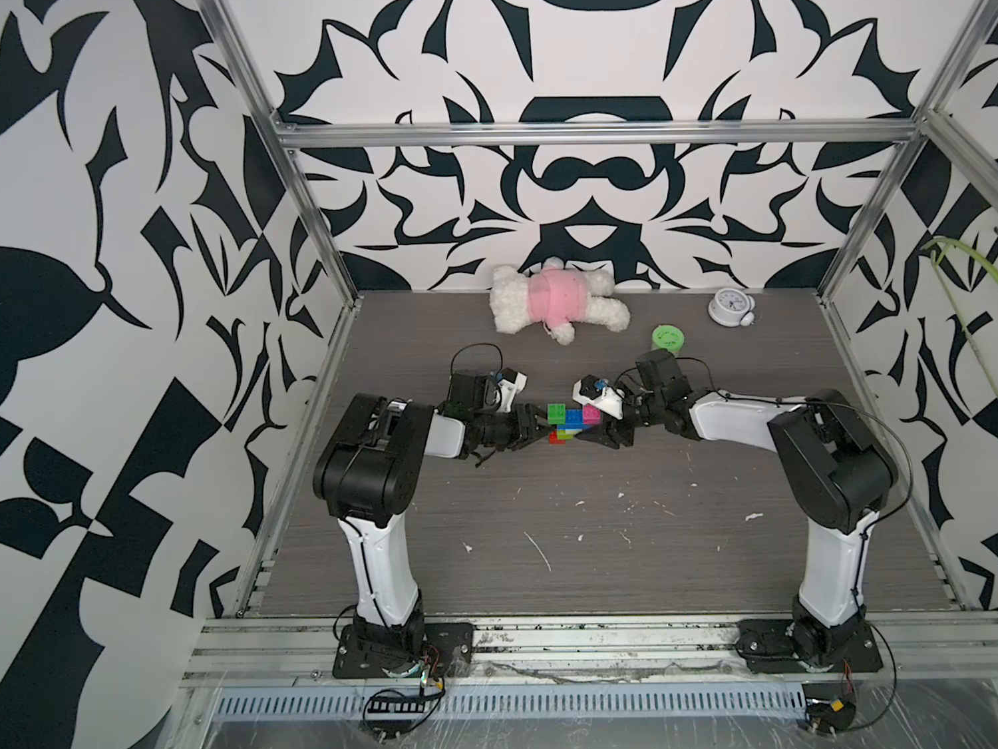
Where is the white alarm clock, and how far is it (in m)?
(730, 306), 1.160 m
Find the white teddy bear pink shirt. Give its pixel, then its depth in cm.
(557, 295), 109.5 cm
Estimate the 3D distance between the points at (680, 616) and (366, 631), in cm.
45.6
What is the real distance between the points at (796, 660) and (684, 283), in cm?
81.2
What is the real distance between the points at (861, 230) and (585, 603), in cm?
95.8
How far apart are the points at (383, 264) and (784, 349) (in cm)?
95.6
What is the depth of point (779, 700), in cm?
71.9
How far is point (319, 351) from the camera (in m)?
1.158
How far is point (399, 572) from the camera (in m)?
0.622
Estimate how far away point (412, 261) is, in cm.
120.2
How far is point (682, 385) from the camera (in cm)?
80.5
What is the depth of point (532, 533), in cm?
86.9
